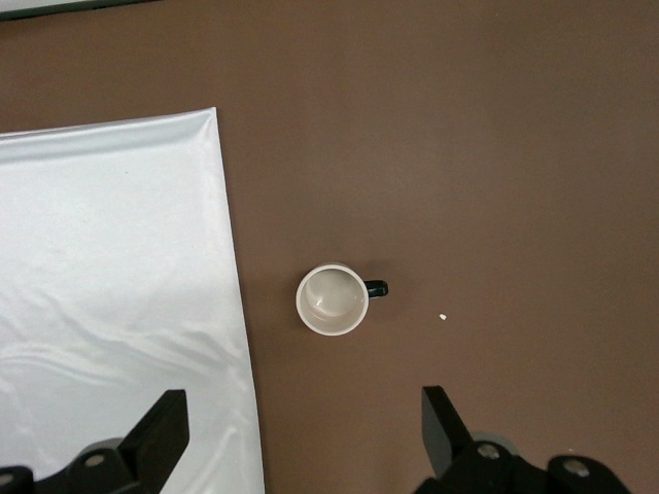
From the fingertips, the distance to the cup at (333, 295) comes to 0.446 m.
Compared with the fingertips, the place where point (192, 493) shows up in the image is lower.
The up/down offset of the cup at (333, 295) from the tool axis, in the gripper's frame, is 0.064 m down.
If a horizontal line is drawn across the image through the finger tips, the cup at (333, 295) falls above it.
